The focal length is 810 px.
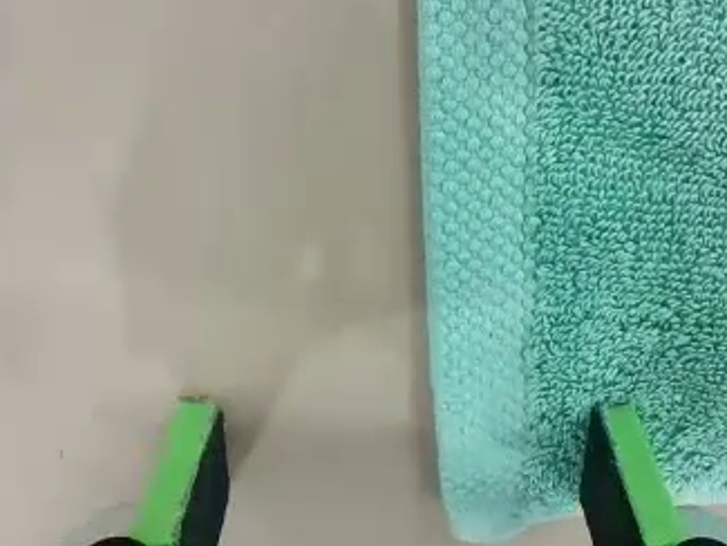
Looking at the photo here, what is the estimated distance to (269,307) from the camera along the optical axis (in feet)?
0.453

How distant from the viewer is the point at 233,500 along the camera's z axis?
0.158 m

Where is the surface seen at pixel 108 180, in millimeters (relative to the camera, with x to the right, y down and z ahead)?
(-42, -15, 128)

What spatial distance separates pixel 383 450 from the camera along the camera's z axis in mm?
151

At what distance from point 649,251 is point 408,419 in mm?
53

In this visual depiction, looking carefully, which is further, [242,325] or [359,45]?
[242,325]

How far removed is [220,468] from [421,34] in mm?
82

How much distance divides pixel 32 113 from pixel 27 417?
0.062m

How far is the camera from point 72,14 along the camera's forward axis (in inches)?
4.57

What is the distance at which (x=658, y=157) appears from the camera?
4.84 inches

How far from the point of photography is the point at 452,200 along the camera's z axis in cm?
12.8

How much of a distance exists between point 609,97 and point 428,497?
0.085 metres

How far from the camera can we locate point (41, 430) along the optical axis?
152mm

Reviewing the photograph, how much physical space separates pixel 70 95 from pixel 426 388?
8.0cm

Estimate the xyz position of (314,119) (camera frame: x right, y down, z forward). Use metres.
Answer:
(-0.008, -0.024, 0.123)

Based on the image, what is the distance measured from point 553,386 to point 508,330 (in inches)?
0.58

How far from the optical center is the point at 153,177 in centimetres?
12.8

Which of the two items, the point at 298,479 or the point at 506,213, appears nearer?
the point at 506,213

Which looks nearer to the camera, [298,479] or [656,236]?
[656,236]

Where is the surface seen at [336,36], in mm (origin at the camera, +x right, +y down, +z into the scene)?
(-4, -35, 118)

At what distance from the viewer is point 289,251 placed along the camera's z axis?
133 millimetres
